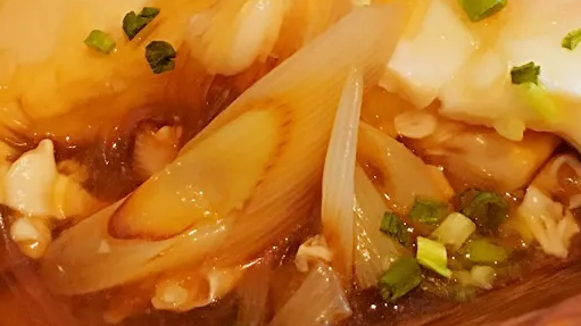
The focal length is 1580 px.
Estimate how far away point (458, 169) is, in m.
0.22
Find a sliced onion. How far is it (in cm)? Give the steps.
Location: (232, 173)
Opposite edges: (61, 292), (399, 30)
Size in pixels = √((399 - 61)² + (292 - 30)²) = 428 px
True size ≈ 5.6 cm
Depth = focal length · true size / size in pixels = 1580 · 5.6 / 428 = 20.7 cm
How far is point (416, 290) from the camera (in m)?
0.21
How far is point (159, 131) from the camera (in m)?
0.22
